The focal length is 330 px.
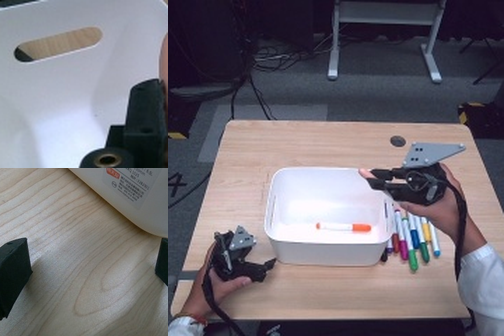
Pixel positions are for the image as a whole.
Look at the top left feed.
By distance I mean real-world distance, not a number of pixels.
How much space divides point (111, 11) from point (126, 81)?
89 mm

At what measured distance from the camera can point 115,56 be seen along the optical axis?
34.9cm

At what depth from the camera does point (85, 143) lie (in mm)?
357

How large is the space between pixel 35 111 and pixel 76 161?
6.9cm

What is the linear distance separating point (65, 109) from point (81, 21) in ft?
0.362

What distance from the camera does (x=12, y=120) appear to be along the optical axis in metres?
0.356

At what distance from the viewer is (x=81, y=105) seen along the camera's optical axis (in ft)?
1.245

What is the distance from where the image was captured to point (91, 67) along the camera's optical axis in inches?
13.87

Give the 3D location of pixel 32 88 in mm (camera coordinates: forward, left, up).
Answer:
(345, 48, -4)

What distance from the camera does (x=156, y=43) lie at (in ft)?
1.008

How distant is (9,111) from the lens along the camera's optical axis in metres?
0.350

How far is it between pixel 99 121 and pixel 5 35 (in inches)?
5.49

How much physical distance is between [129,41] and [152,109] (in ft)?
0.835

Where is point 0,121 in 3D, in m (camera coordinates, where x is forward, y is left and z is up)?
(0.342, 0.077, -0.036)

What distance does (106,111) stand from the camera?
378 millimetres

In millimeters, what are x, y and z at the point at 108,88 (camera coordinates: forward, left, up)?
(374, -28, -5)

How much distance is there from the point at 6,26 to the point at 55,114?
0.397 ft

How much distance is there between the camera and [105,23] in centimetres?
31.8
